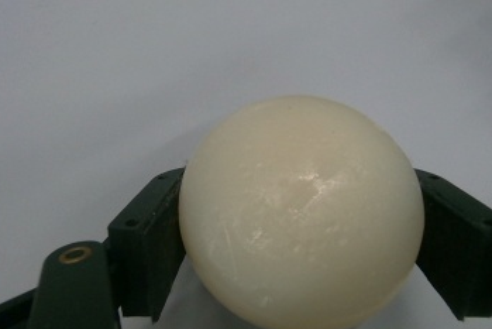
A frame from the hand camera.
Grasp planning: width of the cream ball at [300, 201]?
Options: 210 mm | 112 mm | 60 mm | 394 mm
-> 60 mm
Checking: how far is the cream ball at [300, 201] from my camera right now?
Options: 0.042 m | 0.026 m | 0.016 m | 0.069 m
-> 0.069 m
